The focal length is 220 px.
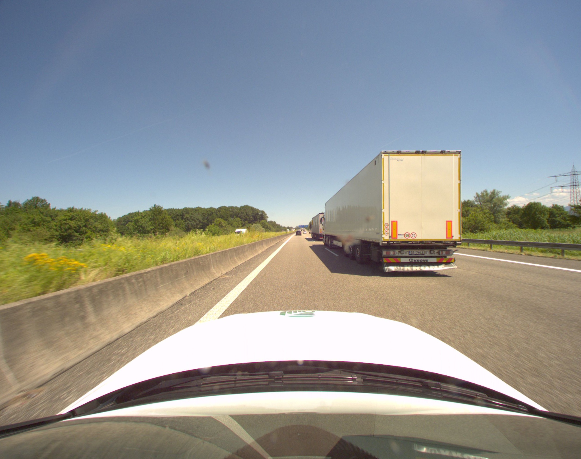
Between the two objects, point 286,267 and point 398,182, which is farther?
point 286,267

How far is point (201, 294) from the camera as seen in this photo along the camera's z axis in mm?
5273

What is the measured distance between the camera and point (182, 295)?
4.95 metres

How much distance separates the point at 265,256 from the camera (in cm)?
1338

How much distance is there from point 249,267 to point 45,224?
162ft

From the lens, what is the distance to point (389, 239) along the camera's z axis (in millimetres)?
6313

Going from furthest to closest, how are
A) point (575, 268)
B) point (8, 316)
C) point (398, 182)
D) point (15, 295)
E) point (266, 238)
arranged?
1. point (266, 238)
2. point (575, 268)
3. point (398, 182)
4. point (15, 295)
5. point (8, 316)

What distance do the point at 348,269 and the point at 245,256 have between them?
5.51m

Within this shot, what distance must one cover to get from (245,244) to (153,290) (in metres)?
8.52

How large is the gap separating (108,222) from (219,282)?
5999 centimetres

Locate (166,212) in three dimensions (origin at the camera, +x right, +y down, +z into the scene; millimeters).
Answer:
(-39487, -4701, 66941)

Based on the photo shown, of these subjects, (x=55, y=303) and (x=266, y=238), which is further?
(x=266, y=238)

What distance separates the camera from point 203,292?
555 centimetres

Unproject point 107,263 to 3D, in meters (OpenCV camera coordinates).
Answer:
(-3.46, 0.65, 4.01)

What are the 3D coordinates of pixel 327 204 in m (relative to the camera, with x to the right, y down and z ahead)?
(2.88, -2.04, 19.18)

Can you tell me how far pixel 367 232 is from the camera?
831 cm

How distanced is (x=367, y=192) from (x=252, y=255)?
24.2 ft

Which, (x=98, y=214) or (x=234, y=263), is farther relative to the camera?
(x=98, y=214)

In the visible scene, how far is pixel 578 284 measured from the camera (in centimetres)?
587

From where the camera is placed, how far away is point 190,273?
5.73 meters

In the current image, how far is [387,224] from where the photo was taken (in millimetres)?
6481

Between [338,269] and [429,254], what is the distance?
321 cm

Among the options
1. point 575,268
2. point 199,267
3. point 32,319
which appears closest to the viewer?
point 32,319
